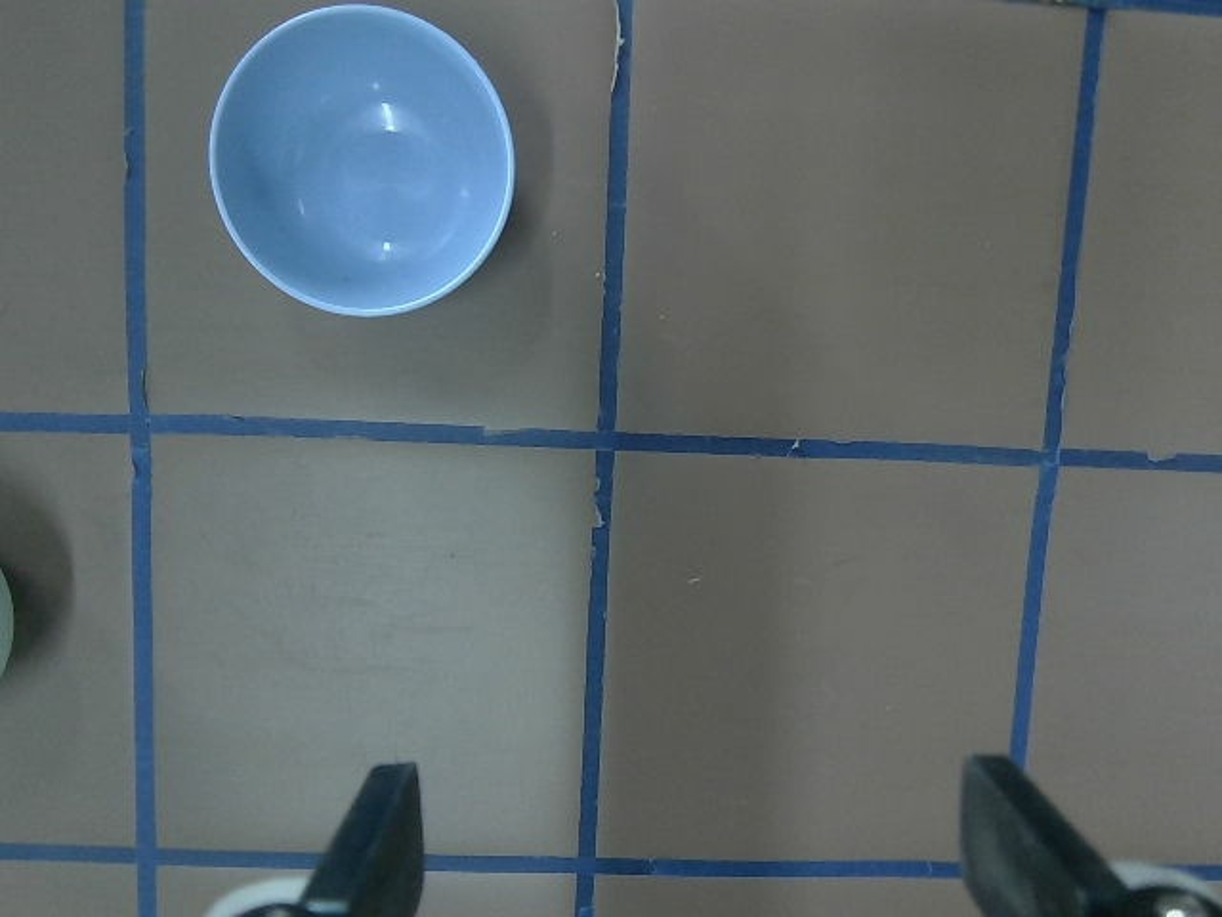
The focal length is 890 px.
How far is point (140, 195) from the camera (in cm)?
44.6
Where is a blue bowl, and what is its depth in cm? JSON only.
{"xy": [359, 161], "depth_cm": 44.0}
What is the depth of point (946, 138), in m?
0.459
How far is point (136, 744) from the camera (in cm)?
47.9
